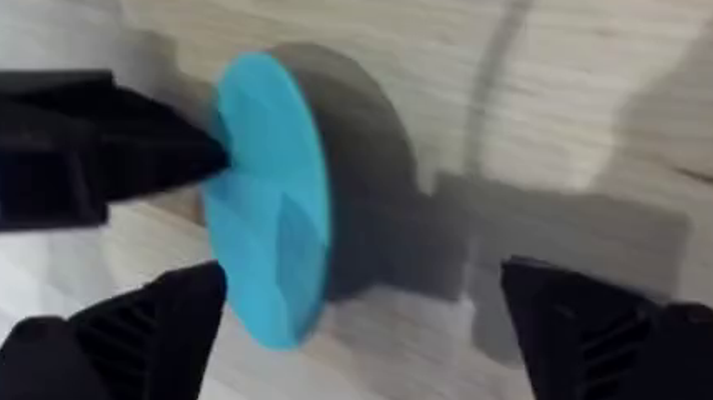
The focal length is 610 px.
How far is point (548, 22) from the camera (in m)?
0.191
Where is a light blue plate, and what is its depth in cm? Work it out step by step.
Position in the image: (269, 195)
Edges: (253, 53), (280, 347)
Size in pixels = √((280 − 253)² + (347 − 53)²) = 295 px
Actual size ≈ 11.4 cm
Distance = focal length × actual size / size in pixels = 610 × 11.4 / 295 = 23.6 cm
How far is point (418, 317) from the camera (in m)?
0.253
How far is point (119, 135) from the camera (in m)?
0.225
